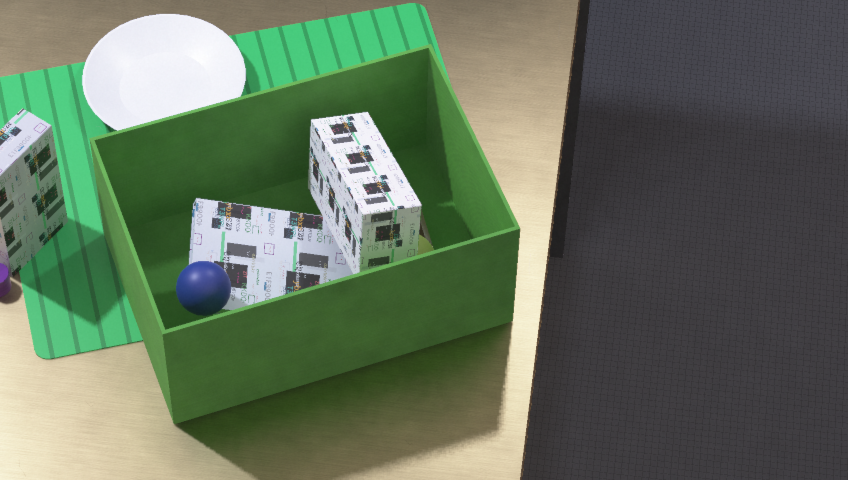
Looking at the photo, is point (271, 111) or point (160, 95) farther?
point (160, 95)

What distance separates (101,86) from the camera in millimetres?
2838

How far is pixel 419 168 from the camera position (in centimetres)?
279.1

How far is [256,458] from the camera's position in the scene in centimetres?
257.5

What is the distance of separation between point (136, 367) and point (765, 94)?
1.514 m

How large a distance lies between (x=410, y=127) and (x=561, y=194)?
793 millimetres

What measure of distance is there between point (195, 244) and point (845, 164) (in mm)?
1461

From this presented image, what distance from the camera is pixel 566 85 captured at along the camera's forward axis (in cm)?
287.0

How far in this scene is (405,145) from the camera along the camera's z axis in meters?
2.801

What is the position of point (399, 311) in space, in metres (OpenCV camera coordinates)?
(-0.025, 0.074, 2.580)

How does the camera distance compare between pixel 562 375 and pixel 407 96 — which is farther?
pixel 562 375

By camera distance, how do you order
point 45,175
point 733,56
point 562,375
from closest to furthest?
point 45,175, point 562,375, point 733,56

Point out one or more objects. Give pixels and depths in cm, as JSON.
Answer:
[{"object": "plate", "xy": [161, 69], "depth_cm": 286.7}]

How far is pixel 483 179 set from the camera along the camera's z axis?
2.610 meters

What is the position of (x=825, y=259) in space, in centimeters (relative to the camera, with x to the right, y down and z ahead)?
(59.1, 2.9, 367.0)

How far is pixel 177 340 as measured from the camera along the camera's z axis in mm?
2475

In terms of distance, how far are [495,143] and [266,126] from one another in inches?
11.24

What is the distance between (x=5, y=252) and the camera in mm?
2664
